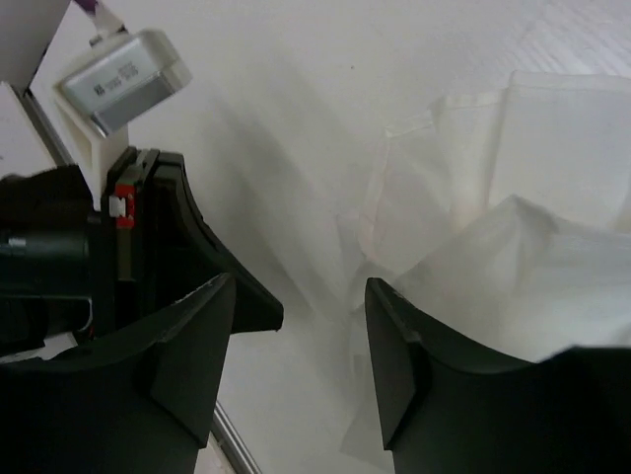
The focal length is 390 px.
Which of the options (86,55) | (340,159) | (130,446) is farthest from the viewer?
(340,159)

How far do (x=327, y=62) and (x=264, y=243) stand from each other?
0.154 m

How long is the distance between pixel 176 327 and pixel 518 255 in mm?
223

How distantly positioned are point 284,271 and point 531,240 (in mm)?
188

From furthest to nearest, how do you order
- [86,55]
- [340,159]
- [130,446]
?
1. [340,159]
2. [86,55]
3. [130,446]

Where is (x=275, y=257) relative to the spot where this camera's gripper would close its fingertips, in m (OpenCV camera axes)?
(-0.028, -0.004, 0.184)

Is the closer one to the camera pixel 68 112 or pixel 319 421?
pixel 68 112

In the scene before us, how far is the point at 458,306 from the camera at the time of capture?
26.6 cm

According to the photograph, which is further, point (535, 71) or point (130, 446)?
point (535, 71)

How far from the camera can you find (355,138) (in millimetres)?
289

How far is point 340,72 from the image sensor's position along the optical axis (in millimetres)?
289

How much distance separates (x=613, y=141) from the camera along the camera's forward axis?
8.54 inches

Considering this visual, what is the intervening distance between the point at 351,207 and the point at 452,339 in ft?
0.703

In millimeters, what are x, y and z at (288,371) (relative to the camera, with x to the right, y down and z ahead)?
(-24, 113, 339)

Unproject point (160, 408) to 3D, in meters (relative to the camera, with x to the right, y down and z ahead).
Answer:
(-0.032, 0.034, 0.079)

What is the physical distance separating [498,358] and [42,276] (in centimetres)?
21.3

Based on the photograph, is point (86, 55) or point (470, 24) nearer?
point (86, 55)

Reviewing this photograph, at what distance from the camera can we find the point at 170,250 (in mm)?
214

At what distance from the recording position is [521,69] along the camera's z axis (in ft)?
0.770

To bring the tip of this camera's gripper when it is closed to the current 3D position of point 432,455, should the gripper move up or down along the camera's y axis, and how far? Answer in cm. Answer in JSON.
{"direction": "down", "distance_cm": 2.5}

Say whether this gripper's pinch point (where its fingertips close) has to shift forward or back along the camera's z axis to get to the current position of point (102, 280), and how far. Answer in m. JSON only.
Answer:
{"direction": "forward", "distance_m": 0.043}

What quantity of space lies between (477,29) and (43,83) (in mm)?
493

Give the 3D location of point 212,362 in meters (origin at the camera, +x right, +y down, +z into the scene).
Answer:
(-0.032, 0.038, 0.121)

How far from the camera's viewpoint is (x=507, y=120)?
0.790 feet

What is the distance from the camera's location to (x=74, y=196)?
0.210m

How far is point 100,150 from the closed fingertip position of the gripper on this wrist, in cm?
11.0

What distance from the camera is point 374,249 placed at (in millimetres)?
291
